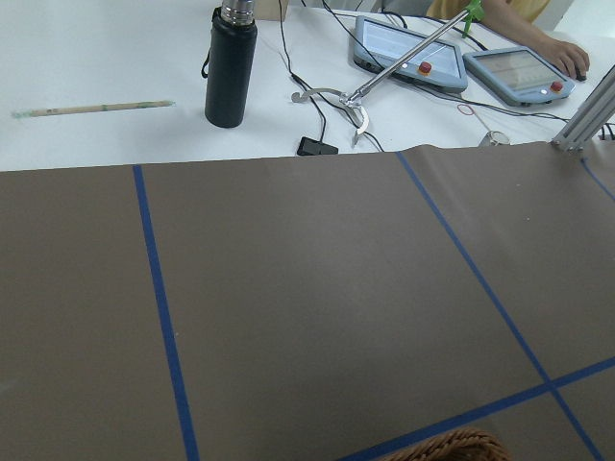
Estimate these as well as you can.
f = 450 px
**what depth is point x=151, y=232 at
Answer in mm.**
510

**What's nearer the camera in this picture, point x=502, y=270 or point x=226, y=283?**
point x=226, y=283

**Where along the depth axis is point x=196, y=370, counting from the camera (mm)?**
425

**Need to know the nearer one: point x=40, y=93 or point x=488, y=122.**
point x=40, y=93

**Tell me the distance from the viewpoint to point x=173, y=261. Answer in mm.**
494

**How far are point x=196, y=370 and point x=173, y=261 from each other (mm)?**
128

